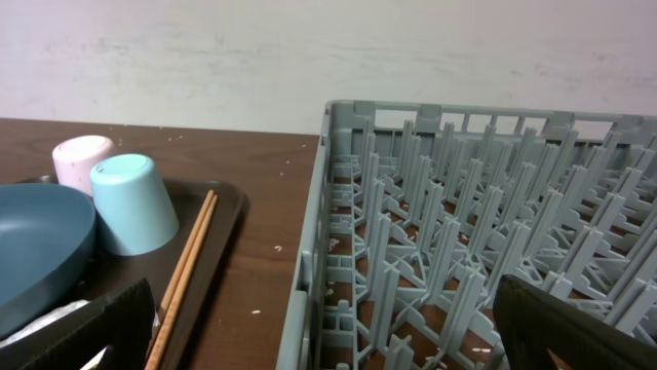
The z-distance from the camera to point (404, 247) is 0.336 metres.
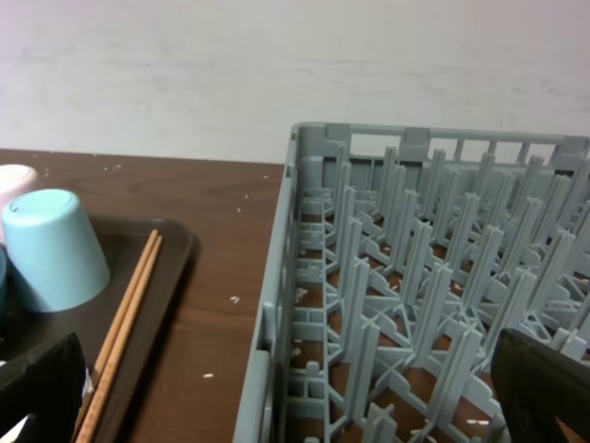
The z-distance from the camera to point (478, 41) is 0.511 metres.
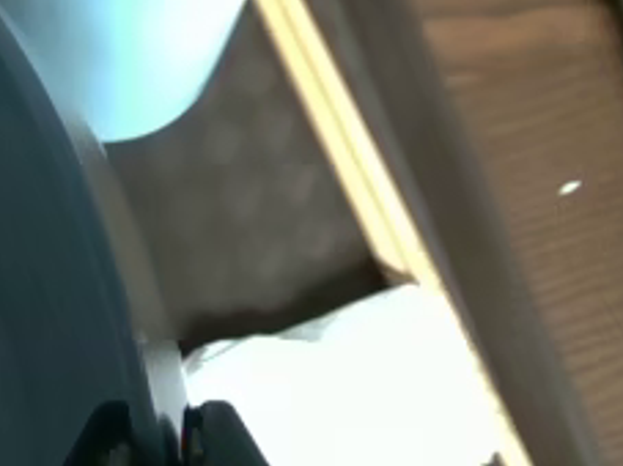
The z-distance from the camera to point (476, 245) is 0.284 metres.
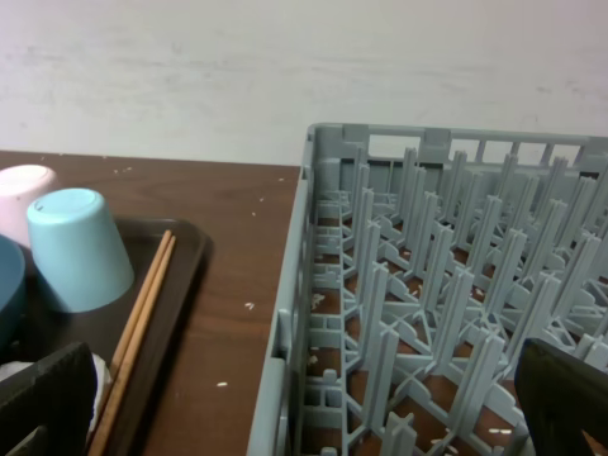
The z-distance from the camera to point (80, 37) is 0.544 metres.
